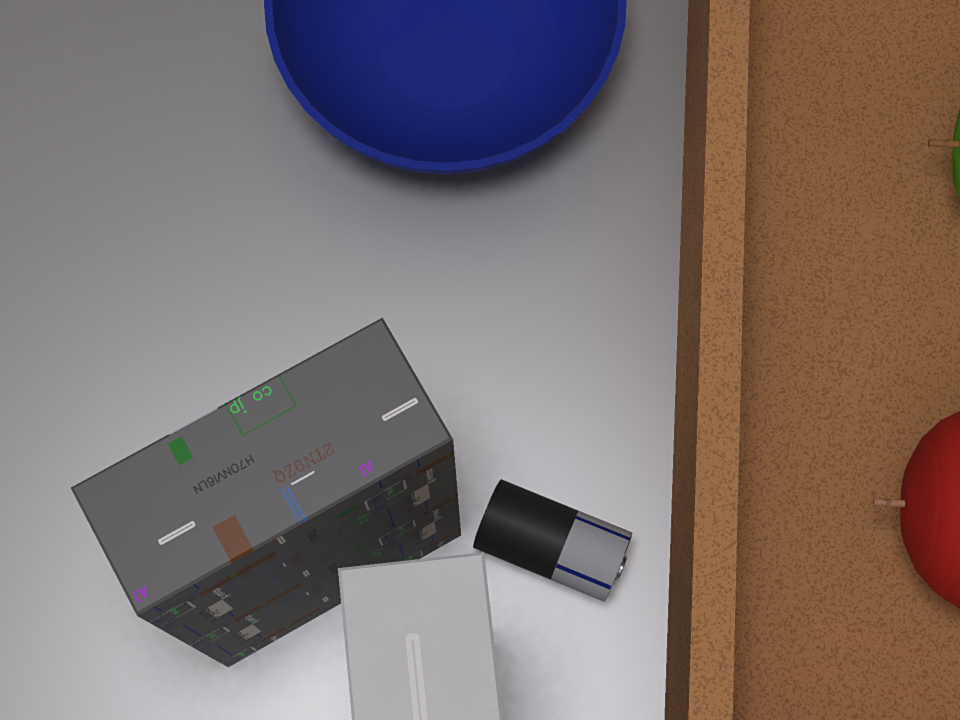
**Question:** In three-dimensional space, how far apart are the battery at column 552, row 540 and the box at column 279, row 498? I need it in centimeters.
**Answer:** About 16.2cm.

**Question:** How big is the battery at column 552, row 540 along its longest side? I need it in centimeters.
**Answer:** About 5.1cm.

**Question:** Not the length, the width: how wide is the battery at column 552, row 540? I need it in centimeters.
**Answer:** About 2.5cm.

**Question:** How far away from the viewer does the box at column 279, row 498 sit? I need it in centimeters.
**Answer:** About 45.8cm.

